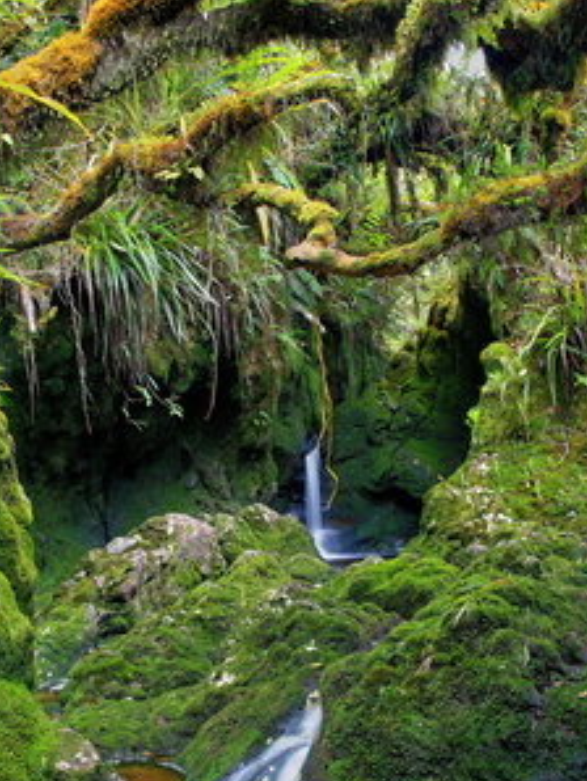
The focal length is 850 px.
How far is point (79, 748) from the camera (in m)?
2.92
